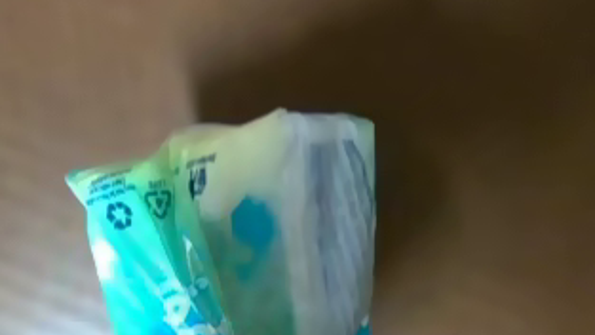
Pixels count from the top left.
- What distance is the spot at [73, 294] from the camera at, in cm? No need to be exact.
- Somewhere near 15 cm.
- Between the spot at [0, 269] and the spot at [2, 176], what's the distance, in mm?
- ~22 mm
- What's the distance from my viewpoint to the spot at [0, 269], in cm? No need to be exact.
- Maybe 14 cm.
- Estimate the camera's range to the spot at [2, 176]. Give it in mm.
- Depth: 143 mm.
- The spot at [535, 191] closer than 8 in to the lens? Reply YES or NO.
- YES
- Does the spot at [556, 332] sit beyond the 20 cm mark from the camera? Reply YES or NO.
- NO
